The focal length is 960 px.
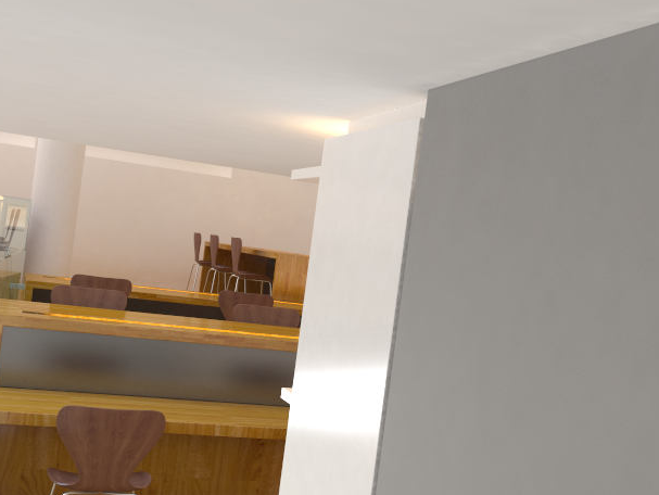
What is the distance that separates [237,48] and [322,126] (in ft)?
1.69

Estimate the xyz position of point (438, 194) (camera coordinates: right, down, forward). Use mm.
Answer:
(110, -53, 974)

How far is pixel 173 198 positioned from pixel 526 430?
10.6 m

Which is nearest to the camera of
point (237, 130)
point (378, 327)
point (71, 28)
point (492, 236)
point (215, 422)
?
point (492, 236)

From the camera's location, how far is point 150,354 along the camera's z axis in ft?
14.4

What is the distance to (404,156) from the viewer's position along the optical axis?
3.55 ft

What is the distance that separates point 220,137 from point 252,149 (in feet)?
0.52

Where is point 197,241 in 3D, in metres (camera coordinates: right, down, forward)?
(-1.40, -0.06, 10.27)

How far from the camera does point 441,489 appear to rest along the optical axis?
884mm

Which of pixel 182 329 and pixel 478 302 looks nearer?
pixel 478 302

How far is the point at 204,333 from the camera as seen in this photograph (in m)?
4.44

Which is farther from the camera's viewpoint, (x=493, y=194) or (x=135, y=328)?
(x=135, y=328)

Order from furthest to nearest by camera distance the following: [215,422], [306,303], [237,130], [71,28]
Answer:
[215,422] > [237,130] > [306,303] > [71,28]

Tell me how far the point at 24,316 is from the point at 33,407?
53 cm

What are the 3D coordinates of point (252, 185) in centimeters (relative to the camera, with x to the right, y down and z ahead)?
(-91, -74, 1146)

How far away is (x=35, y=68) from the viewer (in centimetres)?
127

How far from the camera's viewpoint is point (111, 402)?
163 inches

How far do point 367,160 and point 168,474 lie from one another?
3.47m

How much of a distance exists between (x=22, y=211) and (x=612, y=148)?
6939 millimetres

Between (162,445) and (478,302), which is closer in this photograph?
(478,302)

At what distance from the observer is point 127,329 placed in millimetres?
4333

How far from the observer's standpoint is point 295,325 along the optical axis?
549cm

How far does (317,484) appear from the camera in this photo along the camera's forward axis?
1.22 metres
